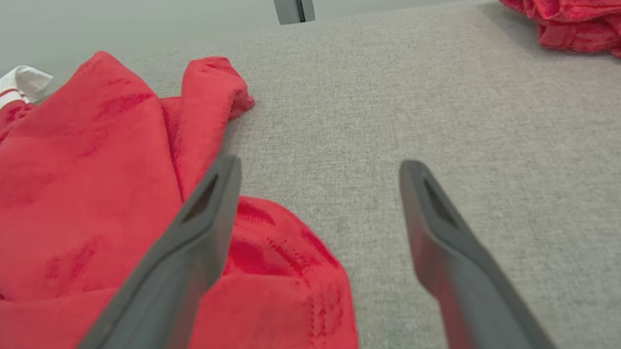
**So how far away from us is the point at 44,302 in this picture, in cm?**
The camera is 16cm from the point at 44,302.

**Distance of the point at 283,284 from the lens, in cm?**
About 15cm from the camera.

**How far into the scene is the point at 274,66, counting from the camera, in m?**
0.31m from the camera.

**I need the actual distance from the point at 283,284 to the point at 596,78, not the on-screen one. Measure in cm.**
My estimate is 22cm.

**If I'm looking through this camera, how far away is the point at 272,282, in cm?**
15cm from the camera.

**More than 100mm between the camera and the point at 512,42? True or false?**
true

